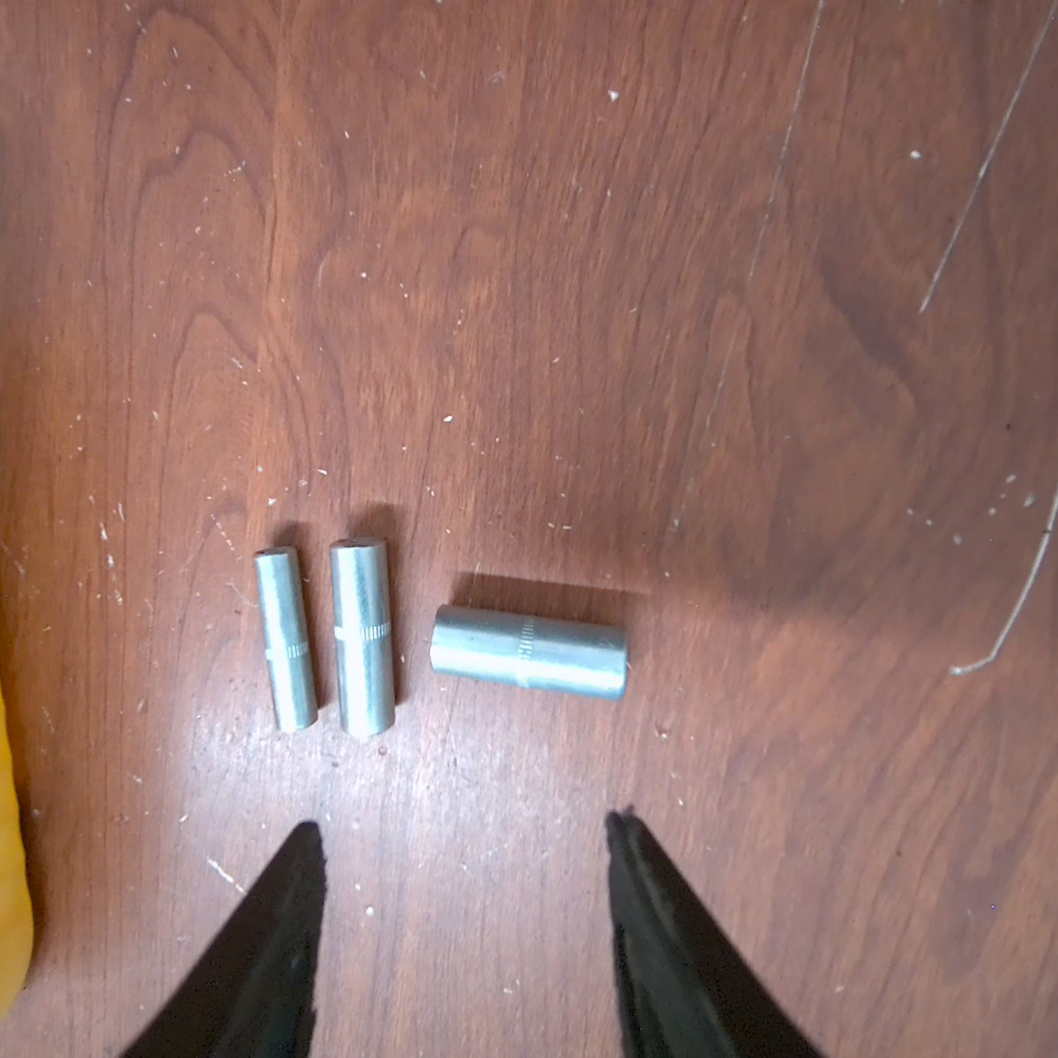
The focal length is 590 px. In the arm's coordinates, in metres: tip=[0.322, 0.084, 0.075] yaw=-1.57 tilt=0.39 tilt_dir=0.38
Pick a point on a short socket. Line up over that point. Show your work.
Short socket: at (357, 556)
Where the gripper would land: (520, 699)
Offset right in the image ~ -0.040 m
Offset up in the image ~ 0.036 m
Image right, in the arm's axes = (cos(yaw), sin(yaw)) = (cos(-1.57), sin(-1.57)) = (0.001, -1.000)
Image up, in the arm's axes = (-sin(yaw), cos(yaw)) = (1.000, 0.001)
Move = offset right * image right + offset up * image up = -0.040 * (0.001, -1.000) + 0.036 * (1.000, 0.001) = (0.036, 0.040) m
Target = tip + move = (0.322, 0.084) + (0.036, 0.040) = (0.358, 0.124) m
Length of the move = sqrt(0.036**2 + 0.040**2) = 0.054 m
Lined up before moving (within 0.02 m)? 0.054 >= 0.02, so no
